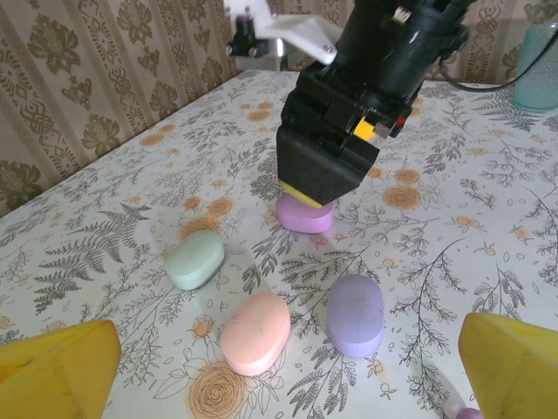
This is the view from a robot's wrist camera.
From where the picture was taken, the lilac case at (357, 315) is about 9.3 inches away.
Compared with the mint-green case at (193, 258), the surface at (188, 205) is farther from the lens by 4.2 inches.
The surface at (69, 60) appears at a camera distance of 18.8 inches.
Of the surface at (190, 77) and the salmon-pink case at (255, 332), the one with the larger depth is the surface at (190, 77).
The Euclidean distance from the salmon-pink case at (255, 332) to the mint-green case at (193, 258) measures 3.8 inches.
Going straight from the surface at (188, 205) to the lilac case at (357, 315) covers 9.8 inches.
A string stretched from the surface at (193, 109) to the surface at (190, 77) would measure 3.3 inches.
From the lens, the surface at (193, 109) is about 25.1 inches away.
